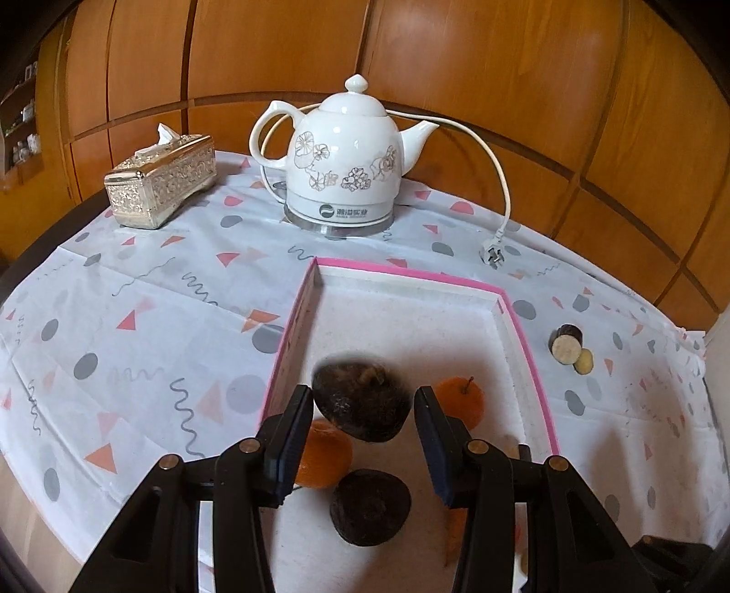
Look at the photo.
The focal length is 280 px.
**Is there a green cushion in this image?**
Nope

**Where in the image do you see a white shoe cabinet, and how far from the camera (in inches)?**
I can't find the white shoe cabinet in this picture.

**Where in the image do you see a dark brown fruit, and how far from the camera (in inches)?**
<361, 402>, 4.3 inches

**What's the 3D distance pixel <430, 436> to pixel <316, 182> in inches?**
About 11.2 inches, straight-line.

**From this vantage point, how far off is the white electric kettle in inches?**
Roughly 10.6 inches.

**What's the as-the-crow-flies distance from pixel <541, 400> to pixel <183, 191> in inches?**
Around 19.8 inches, point to point.

